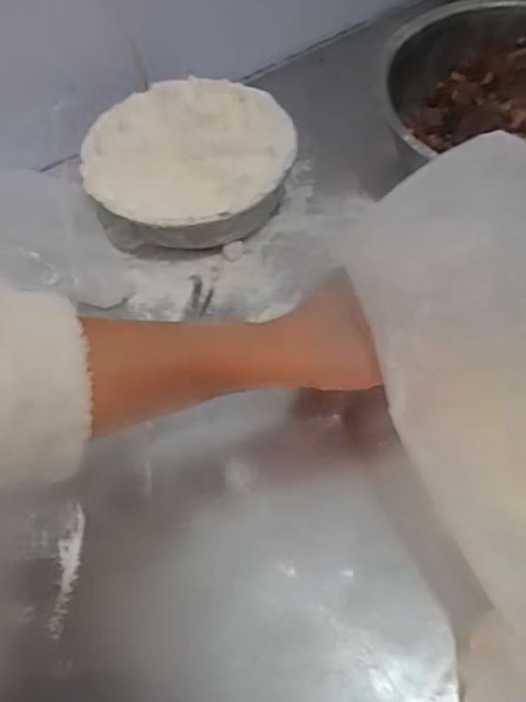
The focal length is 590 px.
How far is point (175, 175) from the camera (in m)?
0.469
